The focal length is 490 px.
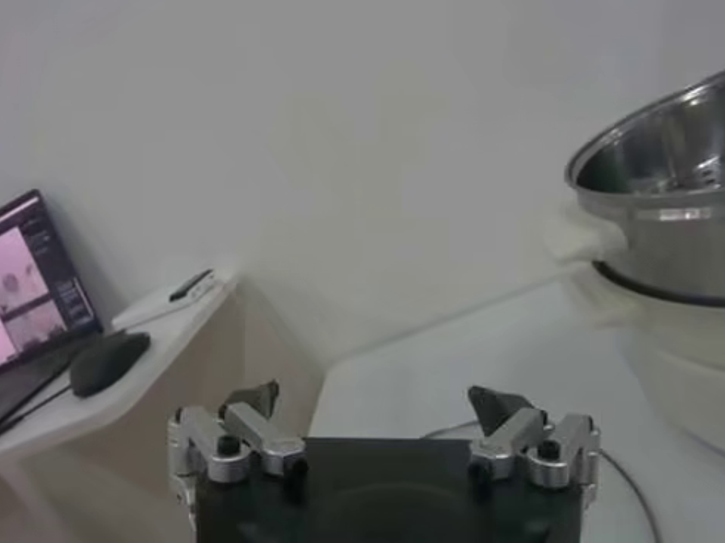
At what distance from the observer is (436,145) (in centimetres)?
66.1

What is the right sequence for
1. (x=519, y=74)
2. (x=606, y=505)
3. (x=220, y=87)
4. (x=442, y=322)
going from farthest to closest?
(x=442, y=322), (x=220, y=87), (x=519, y=74), (x=606, y=505)

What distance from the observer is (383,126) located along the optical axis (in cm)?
66.1

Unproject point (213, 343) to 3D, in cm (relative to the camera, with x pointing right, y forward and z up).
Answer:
(-25.2, 81.6, -12.1)

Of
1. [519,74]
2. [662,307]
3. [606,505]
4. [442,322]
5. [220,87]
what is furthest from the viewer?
[442,322]

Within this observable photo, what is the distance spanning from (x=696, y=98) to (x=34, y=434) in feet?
2.327

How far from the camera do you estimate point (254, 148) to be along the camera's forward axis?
0.694 meters

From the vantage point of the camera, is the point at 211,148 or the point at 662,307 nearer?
the point at 662,307

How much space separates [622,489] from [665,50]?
20.06 inches

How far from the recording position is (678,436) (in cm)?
40.0

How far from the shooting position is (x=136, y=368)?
535mm

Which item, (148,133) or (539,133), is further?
(148,133)

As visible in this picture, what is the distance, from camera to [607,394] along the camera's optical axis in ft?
1.550

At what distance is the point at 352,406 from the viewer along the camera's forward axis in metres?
0.662

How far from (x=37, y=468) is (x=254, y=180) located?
0.804 m

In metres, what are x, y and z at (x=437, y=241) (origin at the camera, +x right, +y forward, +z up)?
(0.109, 0.709, 0.044)

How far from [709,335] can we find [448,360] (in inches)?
14.54

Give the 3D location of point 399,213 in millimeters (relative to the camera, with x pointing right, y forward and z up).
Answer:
(53, 701, 84)

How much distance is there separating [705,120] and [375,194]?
0.389m

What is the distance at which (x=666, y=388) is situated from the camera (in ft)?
1.244

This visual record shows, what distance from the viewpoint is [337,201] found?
706mm

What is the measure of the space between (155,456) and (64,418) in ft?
1.639

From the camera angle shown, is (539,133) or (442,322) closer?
(539,133)
